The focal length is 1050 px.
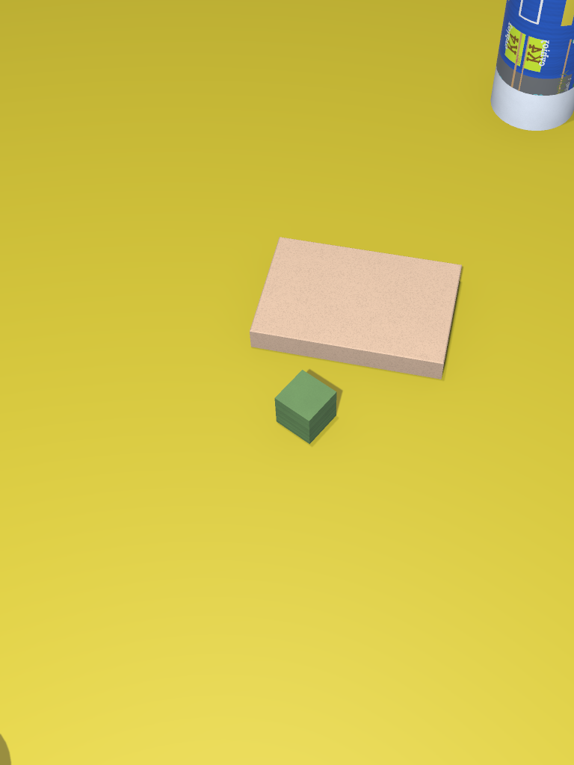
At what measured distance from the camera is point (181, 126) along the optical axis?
0.962 meters

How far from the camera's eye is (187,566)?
715mm

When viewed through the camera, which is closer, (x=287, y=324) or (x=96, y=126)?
(x=287, y=324)

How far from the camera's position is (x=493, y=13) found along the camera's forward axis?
104.0 centimetres

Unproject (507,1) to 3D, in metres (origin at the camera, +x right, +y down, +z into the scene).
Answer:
(0.184, -0.318, 0.875)

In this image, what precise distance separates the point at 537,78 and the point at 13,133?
47.1 centimetres

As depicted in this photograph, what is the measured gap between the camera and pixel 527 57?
0.885m

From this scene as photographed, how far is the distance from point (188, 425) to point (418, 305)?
0.652ft

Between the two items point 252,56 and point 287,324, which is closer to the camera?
point 287,324

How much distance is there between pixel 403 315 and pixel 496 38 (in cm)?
37.2

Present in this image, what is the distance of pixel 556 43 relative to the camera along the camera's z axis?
0.866 meters

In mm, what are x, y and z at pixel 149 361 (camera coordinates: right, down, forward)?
(-107, -16, 814)

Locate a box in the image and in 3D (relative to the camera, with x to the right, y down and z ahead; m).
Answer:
(357, 307), at (0.054, -0.058, 0.810)

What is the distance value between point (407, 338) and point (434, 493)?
0.123m

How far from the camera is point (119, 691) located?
26.30 inches

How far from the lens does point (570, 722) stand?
25.51 inches

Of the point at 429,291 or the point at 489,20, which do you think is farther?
the point at 489,20

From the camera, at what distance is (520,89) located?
0.913 m
